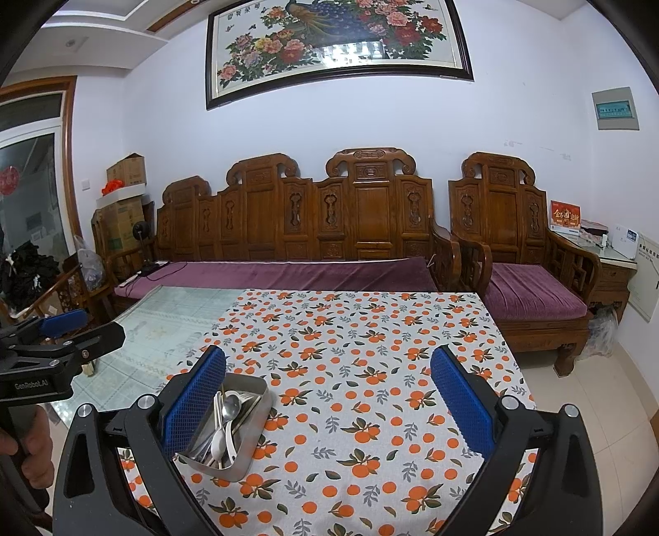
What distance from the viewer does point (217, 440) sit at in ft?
1.11

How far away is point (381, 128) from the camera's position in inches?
50.52

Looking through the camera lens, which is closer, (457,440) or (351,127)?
(457,440)

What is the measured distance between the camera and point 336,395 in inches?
18.31

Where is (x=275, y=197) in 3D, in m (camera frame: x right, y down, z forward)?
(-0.334, -0.512, 1.522)

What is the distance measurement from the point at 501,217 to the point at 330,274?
3.500ft

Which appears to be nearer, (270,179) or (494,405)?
(494,405)

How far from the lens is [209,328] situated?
71.3 cm

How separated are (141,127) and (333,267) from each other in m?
2.24

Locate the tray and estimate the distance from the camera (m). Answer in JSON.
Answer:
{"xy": [247, 464], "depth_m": 0.314}

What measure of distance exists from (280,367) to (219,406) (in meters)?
0.18

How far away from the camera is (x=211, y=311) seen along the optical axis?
81.2 cm

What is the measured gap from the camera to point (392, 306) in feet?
2.48

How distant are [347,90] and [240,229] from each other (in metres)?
1.14

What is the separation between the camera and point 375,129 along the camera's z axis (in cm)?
129.2

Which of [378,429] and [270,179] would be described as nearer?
[378,429]

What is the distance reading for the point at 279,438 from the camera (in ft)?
1.23

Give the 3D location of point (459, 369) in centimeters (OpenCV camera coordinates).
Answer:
(5.3, 3.7, 8.9)
